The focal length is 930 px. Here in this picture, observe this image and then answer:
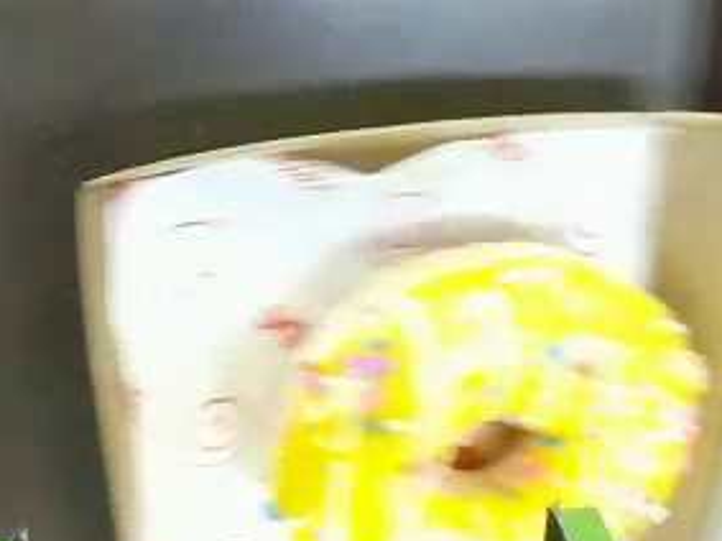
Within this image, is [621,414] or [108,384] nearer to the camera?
[108,384]

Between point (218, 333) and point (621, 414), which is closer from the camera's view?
point (218, 333)

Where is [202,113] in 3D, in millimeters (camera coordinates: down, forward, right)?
(-32, 184, -32)

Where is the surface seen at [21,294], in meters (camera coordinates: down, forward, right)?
(0.005, 0.192, -0.074)

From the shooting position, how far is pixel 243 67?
0.182 metres

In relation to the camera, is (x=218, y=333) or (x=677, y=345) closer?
(x=218, y=333)

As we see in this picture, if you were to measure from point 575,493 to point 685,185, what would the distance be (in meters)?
0.071

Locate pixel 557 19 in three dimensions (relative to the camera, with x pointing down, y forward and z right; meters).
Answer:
(-0.053, 0.189, 0.042)

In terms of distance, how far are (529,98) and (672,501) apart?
10.2cm

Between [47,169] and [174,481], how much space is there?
0.226ft

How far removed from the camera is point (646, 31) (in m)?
0.193

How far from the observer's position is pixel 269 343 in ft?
0.573

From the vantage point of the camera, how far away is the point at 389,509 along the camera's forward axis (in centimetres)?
18.5

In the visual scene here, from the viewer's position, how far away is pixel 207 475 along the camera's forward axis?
0.181 metres

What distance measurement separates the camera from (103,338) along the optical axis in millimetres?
164

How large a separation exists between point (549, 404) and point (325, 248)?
0.189 ft

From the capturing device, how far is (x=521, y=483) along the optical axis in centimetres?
19.2

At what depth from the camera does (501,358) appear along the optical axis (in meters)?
0.181

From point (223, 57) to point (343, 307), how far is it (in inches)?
2.19

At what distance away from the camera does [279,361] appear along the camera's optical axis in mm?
176

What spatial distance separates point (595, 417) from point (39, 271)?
0.403 ft
